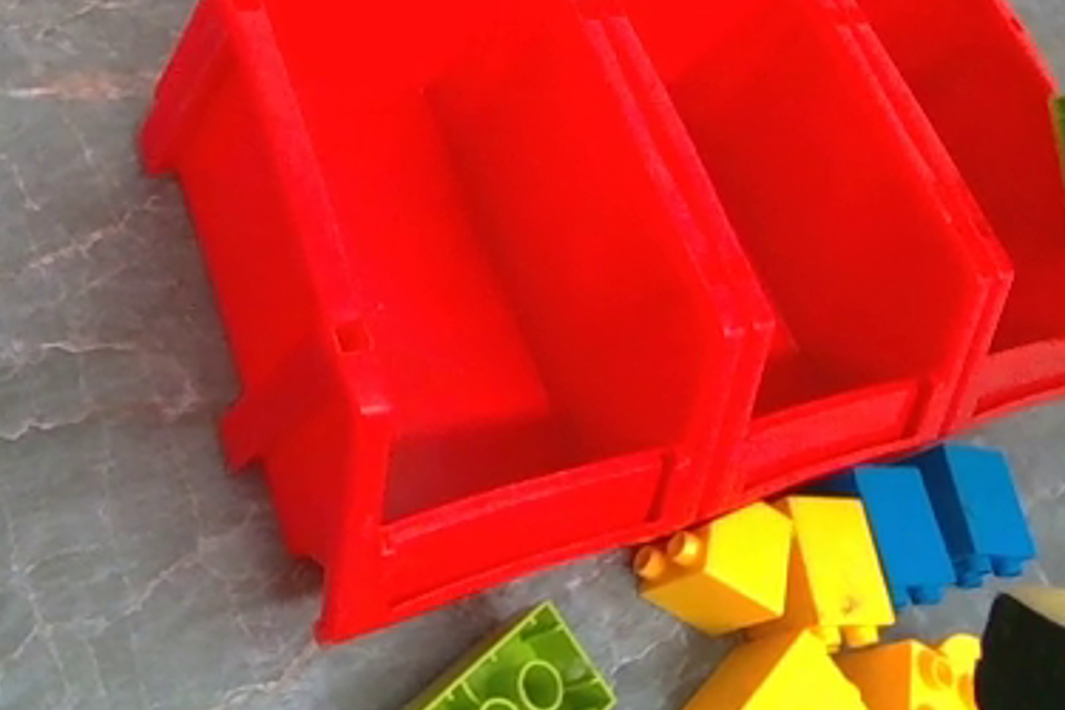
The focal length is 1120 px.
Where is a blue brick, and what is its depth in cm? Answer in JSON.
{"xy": [893, 492], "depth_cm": 36.2}
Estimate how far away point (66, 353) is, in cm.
28.9
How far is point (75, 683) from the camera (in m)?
0.252
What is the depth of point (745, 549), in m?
0.321
